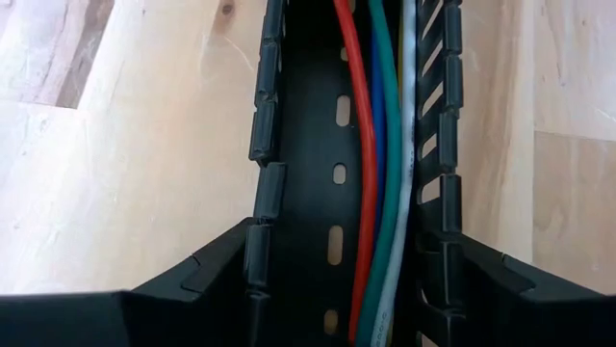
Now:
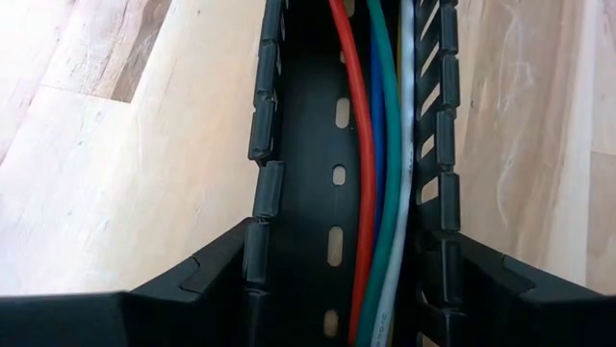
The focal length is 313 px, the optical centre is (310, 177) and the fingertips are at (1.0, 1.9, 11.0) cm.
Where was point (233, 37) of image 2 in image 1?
[181, 35]
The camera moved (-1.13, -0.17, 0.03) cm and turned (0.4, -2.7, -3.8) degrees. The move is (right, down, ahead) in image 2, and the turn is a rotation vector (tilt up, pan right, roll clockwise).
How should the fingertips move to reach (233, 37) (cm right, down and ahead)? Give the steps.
Match in image 1: (181, 35)
Lens distortion: small
Corrected for the turn = (181, 35) rotated by (-0.4, 2.7, 3.8) degrees = (208, 32)
Shift in x = 208 - 233 = -25 px
Pixels from centre = 208 - 310 = -102 px
Depth = (focal length × move right - pixels from centre × move ahead) / shift = (313 × (-1.13) - (-102) × 0.03) / (-25) = (-353.69 - (-3.06)) / (-25) = -350.63 / (-25) = 14.0 cm
Right of the camera = (x - centre x) × depth / focal length = (233 - 310) × 14.0 / 313 = -3.4 cm
Down from the camera = (y - centre y) × depth / focal length = (37 - 177) × 14.0 / 313 = -6.3 cm
Offset = (right, down, depth) - fingertips = (-3.4, -6.3, 14.0) - (1.0, 1.9, 11.0) = (-4.4, -8.2, 3.0) cm
Between the fingers? no
